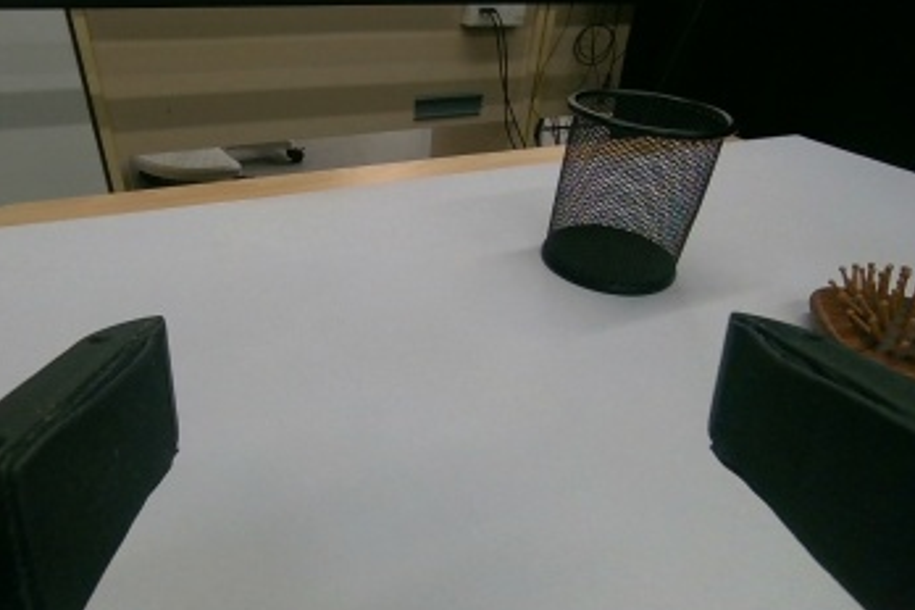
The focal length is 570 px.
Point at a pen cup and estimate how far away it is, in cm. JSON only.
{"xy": [645, 138], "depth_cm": 28.8}
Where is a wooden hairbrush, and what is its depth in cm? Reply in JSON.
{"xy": [874, 308], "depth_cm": 28.0}
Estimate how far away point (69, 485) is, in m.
0.063
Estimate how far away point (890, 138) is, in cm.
120.7
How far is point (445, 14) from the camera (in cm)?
145.1
